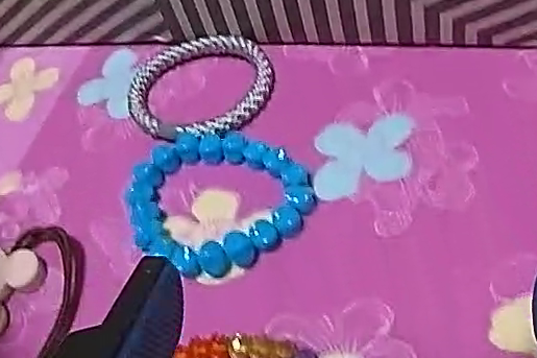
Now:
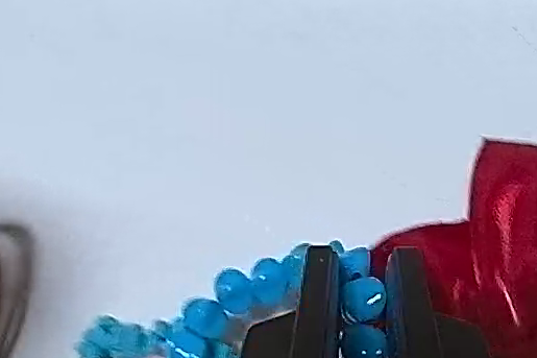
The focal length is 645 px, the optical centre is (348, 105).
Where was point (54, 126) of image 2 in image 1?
out of view
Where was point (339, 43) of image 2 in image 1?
out of view
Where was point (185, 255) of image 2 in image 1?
out of view
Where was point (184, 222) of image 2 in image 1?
out of view
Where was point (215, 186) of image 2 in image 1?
out of view
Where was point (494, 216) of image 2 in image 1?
out of view
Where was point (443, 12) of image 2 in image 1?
out of view
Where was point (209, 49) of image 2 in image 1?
out of view
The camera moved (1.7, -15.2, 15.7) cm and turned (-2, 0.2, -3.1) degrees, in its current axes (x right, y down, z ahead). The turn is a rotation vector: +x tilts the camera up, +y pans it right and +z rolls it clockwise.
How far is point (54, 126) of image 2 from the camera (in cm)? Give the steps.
Match in image 1: out of view, so can't triangulate
Estimated depth ≈ 21.2 cm
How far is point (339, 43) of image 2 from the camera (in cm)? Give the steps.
Match in image 1: out of view, so can't triangulate
Estimated depth ≈ 22.6 cm
